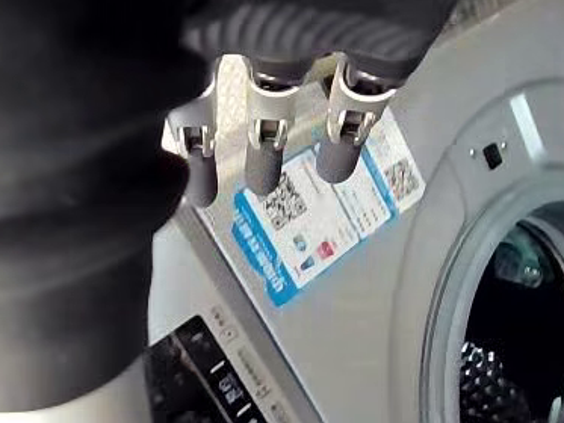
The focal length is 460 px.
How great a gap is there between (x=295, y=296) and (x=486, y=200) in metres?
0.165

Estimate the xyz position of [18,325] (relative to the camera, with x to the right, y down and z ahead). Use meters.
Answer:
(-0.030, 0.013, 0.050)

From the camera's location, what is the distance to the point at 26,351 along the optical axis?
0.170ft

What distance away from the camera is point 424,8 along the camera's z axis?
0.073m

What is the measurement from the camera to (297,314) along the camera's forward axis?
0.873 ft

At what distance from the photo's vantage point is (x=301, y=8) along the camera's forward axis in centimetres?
6.8

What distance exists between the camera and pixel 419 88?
317mm

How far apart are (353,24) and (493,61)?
32.5 centimetres

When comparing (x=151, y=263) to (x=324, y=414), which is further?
(x=324, y=414)

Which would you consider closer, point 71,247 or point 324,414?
point 71,247

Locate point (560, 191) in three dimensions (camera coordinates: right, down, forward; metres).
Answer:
(0.220, -0.015, 0.379)

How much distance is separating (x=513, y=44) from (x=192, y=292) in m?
0.308

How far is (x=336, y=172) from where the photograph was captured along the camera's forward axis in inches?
6.59

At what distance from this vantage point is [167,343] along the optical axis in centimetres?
22.4

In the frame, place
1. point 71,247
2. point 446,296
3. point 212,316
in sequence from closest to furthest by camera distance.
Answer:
point 71,247 → point 212,316 → point 446,296

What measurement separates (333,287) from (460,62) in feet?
0.619

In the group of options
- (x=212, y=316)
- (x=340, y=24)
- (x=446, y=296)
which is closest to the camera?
(x=340, y=24)

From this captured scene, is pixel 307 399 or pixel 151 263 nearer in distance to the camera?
pixel 151 263

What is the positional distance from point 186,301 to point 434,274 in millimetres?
171

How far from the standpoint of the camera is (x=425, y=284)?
0.308 metres

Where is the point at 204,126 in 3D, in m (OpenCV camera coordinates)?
(-0.025, -0.028, 0.150)

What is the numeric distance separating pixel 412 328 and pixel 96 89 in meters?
0.289

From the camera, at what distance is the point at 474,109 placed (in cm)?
33.8
